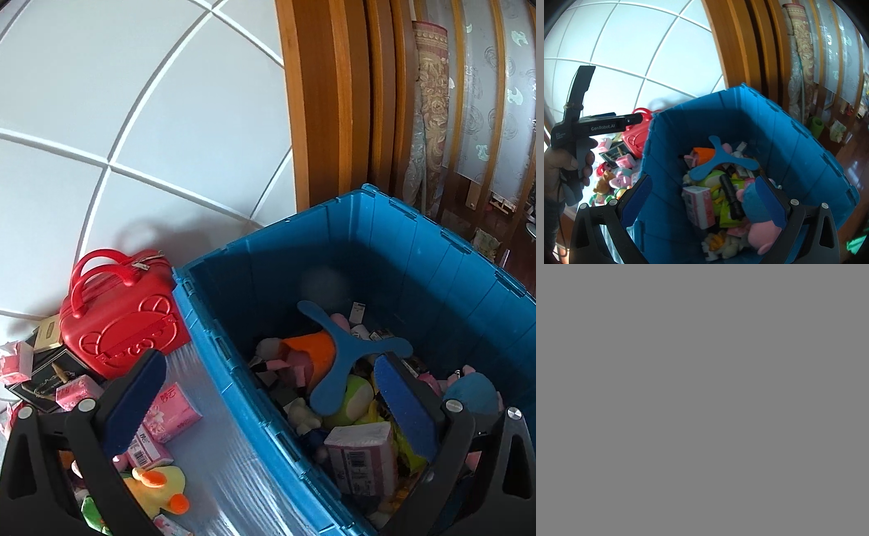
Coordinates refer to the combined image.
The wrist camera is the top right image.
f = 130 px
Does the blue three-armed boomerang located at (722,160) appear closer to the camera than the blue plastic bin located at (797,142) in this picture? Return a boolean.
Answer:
False
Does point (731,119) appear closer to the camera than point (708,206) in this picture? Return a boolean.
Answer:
False
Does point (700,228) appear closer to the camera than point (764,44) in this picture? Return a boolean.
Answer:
True
